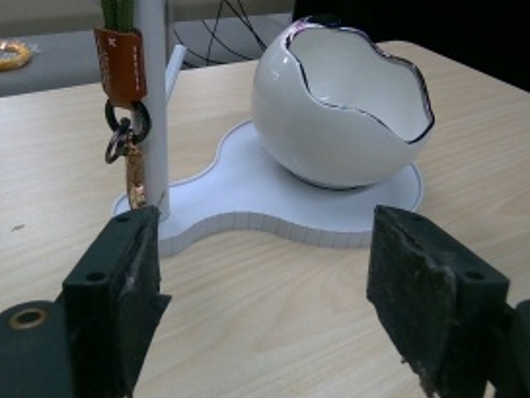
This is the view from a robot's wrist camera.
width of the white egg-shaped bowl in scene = 12.2 cm.
